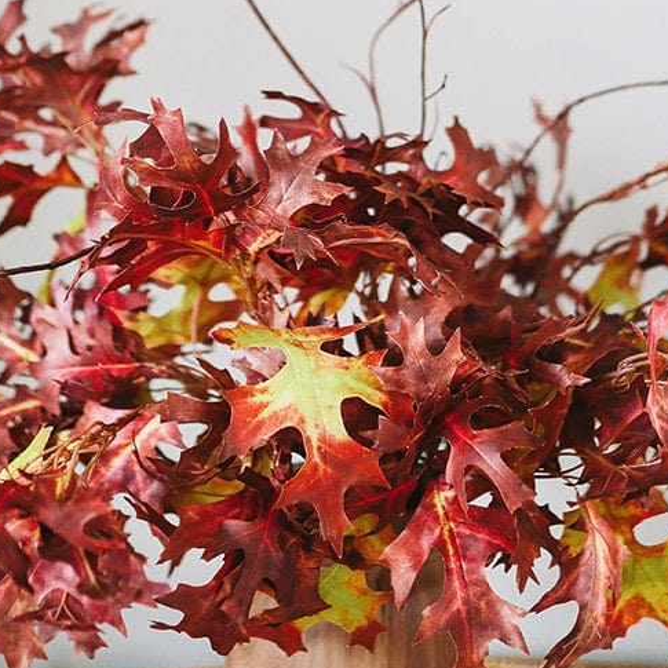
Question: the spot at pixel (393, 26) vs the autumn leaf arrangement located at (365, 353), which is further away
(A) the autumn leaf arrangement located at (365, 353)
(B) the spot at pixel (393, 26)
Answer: (B)

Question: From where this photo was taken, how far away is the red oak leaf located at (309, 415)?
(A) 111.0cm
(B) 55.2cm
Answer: (A)

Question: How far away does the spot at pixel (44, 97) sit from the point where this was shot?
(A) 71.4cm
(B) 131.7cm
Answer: (B)

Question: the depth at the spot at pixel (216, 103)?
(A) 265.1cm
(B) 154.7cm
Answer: (B)

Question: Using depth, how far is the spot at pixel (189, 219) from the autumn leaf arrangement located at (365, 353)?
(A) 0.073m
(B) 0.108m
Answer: (B)

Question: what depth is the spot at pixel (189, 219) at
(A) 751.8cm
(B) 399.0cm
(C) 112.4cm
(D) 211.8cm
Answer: (C)

